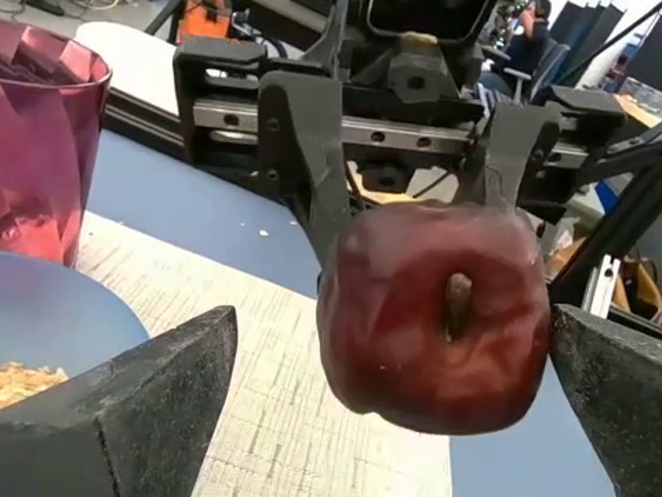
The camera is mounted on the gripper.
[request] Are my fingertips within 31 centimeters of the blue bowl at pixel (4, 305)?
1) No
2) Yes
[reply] 2
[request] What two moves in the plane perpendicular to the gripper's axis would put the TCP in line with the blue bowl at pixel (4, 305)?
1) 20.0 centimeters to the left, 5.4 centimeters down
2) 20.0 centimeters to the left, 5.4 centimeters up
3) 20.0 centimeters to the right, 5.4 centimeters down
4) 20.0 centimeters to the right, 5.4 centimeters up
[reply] 1
